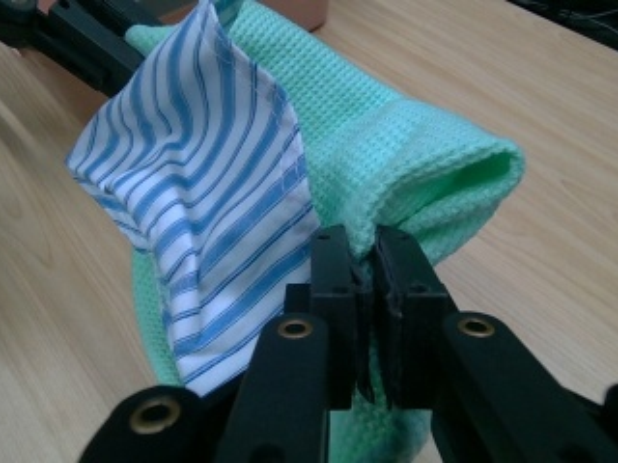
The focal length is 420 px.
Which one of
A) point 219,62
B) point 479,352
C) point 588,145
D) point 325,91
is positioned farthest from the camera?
point 588,145

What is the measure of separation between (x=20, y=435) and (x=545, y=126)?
39.2 centimetres

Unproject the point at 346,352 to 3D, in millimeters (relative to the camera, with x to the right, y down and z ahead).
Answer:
(7, 22, 77)

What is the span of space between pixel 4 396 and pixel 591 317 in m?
0.320

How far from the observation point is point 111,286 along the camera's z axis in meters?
0.251

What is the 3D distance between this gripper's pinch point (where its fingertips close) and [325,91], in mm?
72

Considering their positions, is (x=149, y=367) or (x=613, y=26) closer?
(x=149, y=367)

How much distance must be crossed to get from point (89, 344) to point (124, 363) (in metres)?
0.024

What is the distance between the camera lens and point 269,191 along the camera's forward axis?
0.375 feet

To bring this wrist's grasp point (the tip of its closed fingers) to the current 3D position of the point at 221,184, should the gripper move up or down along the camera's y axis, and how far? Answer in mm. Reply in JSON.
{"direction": "up", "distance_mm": 21}

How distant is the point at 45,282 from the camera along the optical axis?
25.3 centimetres

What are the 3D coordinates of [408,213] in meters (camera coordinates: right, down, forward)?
(0.027, -0.005, 0.112)

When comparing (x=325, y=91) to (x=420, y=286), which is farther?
(x=325, y=91)

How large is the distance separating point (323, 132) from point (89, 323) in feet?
0.576

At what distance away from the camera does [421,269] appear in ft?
0.270

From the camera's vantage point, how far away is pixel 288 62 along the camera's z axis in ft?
0.493

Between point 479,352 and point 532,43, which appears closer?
point 479,352

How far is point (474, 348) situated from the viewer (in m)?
0.062

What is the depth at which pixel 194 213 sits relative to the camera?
133 millimetres

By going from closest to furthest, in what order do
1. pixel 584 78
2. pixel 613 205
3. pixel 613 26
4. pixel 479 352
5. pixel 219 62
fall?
pixel 479 352 → pixel 219 62 → pixel 613 205 → pixel 584 78 → pixel 613 26

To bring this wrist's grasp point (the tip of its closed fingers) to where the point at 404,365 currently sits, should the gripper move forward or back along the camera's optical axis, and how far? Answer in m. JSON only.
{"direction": "back", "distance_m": 0.036}

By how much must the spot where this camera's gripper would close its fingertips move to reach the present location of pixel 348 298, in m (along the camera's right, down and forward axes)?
(-0.006, 0.006, -0.036)

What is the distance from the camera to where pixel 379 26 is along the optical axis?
15.85 inches

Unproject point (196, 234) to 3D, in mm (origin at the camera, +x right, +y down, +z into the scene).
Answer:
(-34, 1, 129)

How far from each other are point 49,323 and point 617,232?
354mm

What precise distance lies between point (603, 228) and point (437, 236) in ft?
0.703

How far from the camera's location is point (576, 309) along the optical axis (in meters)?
0.239
